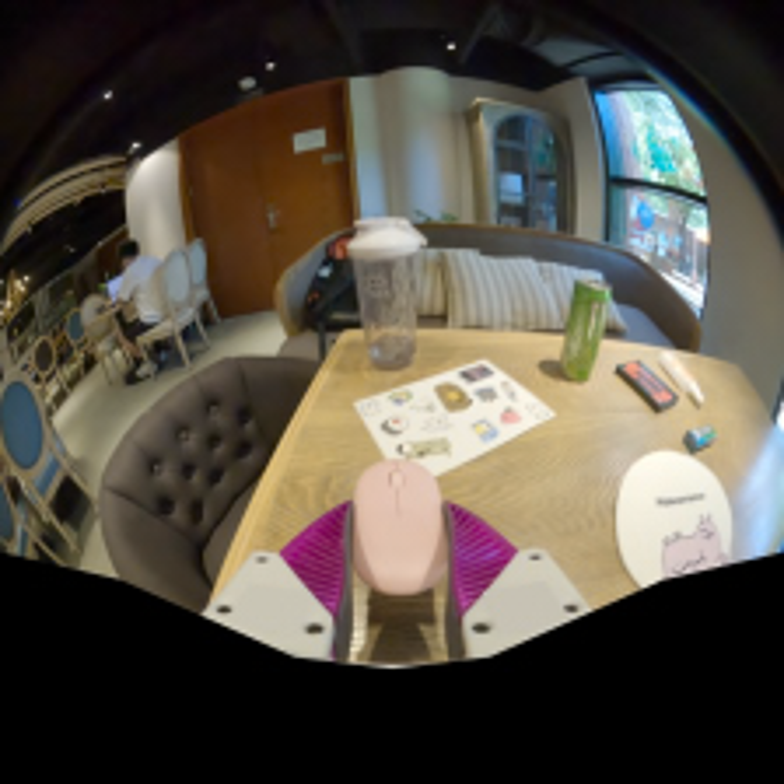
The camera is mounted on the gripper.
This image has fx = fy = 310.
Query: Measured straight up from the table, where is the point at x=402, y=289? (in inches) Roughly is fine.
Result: 5 inches
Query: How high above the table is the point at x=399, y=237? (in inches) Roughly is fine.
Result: 8 inches
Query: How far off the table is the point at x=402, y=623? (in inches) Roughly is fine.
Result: 0 inches
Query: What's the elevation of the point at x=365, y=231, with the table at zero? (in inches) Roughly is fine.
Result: 8 inches
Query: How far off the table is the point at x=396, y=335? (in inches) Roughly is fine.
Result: 2 inches
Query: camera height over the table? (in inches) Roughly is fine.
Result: 10 inches
